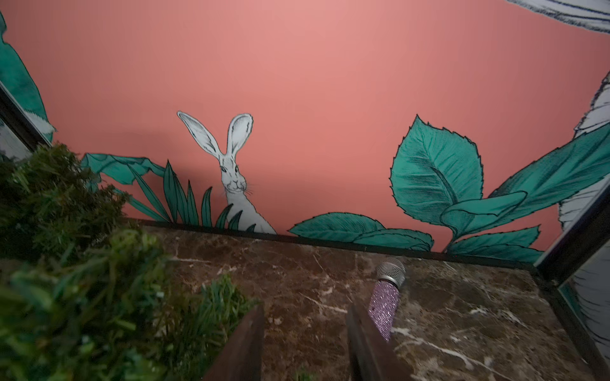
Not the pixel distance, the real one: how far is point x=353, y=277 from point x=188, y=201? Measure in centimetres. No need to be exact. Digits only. 47
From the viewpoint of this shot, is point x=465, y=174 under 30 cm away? No
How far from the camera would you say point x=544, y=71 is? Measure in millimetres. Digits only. 279
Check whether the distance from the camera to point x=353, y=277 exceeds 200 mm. Yes
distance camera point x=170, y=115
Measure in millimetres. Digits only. 452
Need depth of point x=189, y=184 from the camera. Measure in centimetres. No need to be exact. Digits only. 55
